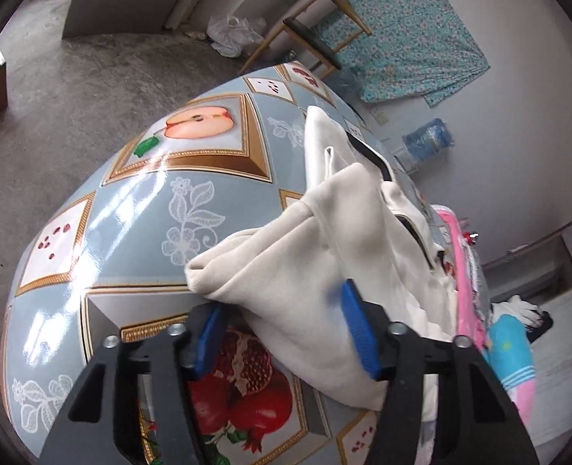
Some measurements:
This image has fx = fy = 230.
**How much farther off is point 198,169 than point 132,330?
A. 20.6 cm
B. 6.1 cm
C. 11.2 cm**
B.

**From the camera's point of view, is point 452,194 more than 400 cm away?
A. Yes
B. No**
B.

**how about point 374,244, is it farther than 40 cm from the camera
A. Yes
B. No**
B.

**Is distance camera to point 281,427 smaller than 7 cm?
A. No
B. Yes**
A.

